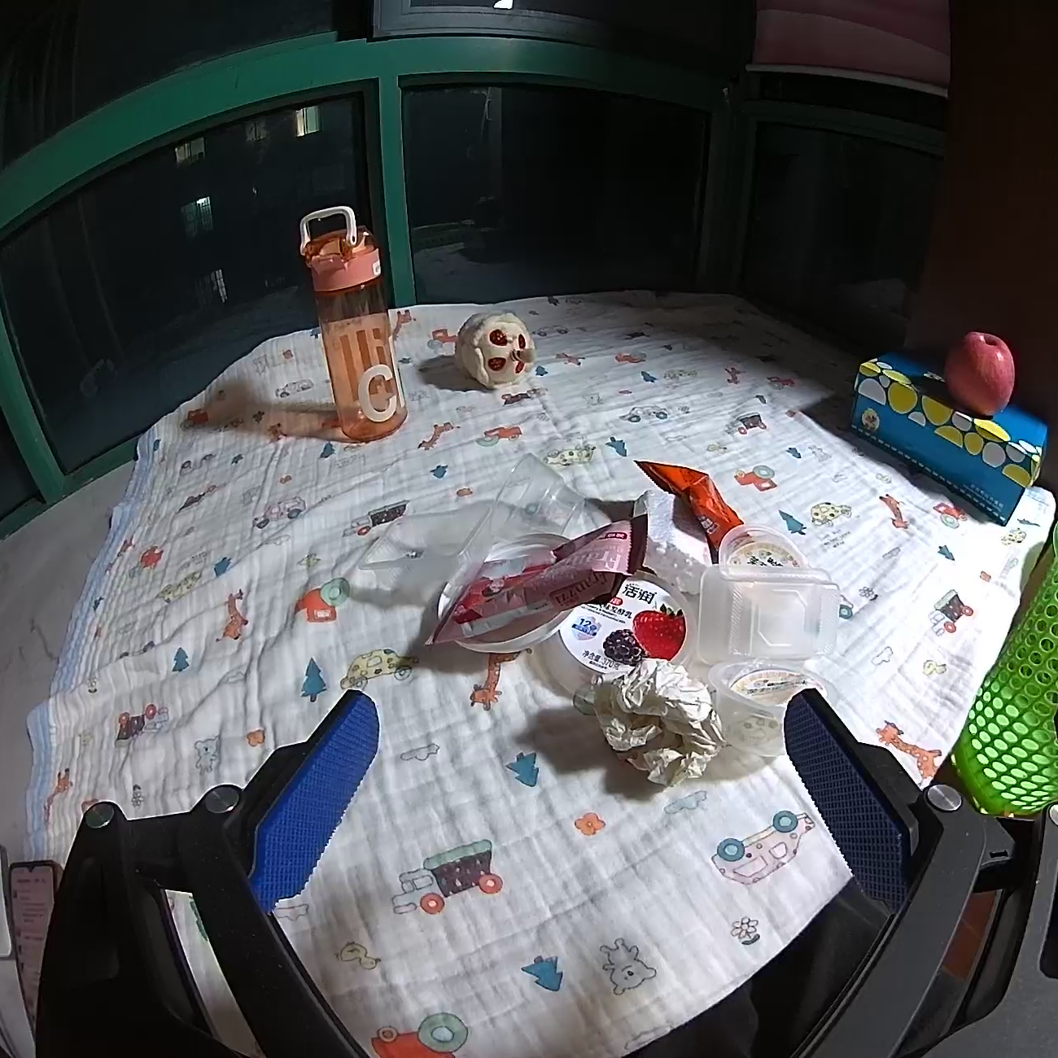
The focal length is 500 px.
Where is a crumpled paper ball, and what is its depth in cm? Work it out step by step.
Pixel: (659, 719)
Edge pixels: (617, 753), (702, 683)
Size in the image = sqrt((702 - 617)^2 + (753 - 683)^2) = 110 px
True size ≈ 5.1 cm
Distance = focal length * true size / size in the image = 500 * 5.1 / 110 = 23.2 cm
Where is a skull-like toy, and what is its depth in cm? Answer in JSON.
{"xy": [497, 349], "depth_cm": 50.5}
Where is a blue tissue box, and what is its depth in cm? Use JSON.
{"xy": [947, 431], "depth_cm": 38.9}
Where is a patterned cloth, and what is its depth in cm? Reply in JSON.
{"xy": [251, 570], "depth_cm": 33.5}
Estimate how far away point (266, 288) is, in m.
0.507
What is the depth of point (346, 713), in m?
0.097
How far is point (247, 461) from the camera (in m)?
0.450
